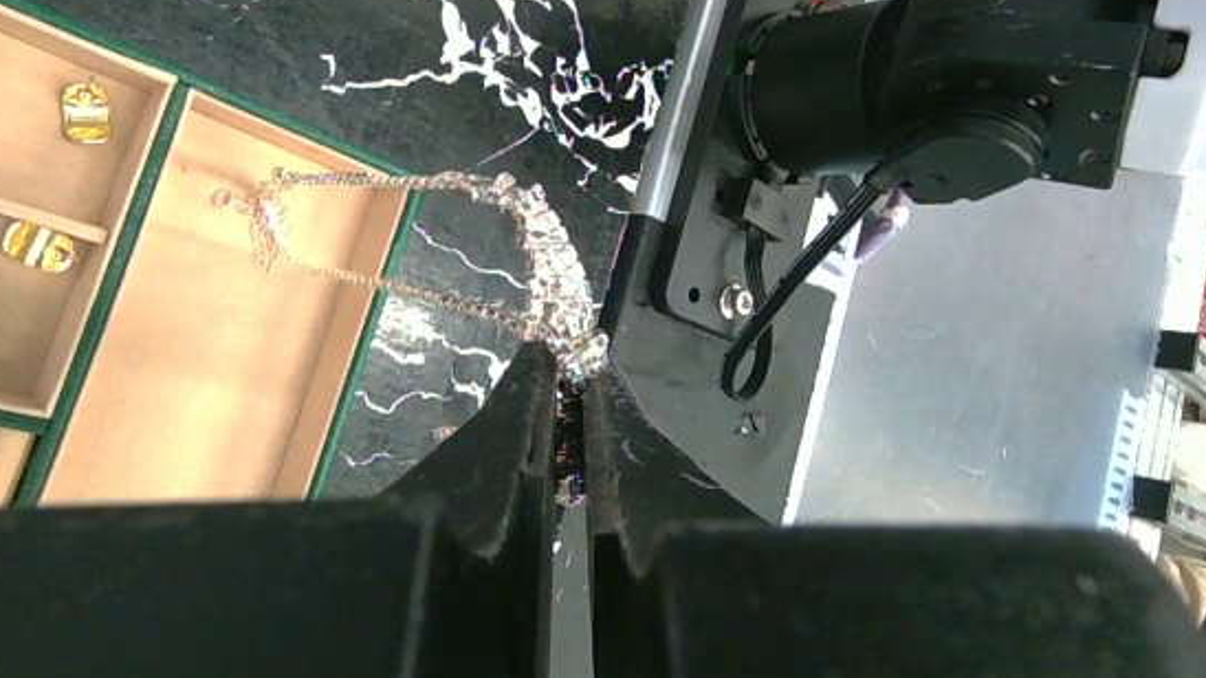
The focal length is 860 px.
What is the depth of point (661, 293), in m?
0.320
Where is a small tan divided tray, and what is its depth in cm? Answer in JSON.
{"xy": [210, 384], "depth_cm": 22.8}
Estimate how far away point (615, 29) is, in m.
0.312
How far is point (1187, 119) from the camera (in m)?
0.218
